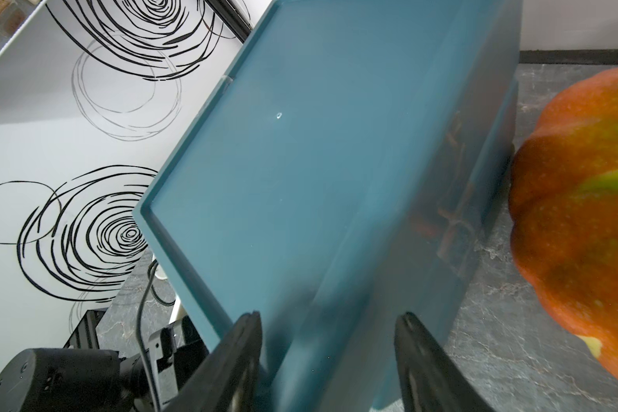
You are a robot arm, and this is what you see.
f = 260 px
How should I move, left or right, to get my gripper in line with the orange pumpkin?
right
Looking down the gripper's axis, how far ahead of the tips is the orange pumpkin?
6.1 centimeters
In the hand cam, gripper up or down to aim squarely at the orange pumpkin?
up
